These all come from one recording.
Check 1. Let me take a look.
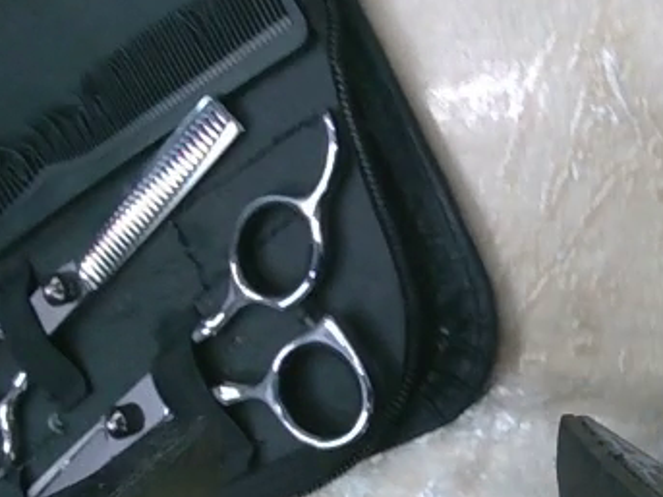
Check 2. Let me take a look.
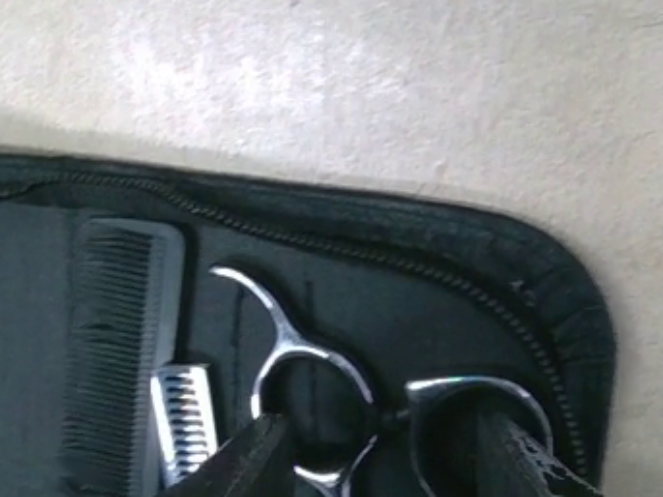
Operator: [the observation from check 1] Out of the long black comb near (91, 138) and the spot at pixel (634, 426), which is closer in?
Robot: The spot at pixel (634, 426) is in front.
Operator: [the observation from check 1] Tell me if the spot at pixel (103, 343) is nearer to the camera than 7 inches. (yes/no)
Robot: No.
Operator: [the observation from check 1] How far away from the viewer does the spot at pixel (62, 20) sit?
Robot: I'd say 8.3 inches.
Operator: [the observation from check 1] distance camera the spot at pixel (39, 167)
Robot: Around 8.8 inches.
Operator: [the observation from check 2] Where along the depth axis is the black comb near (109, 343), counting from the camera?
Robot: Somewhere near 6.6 inches.
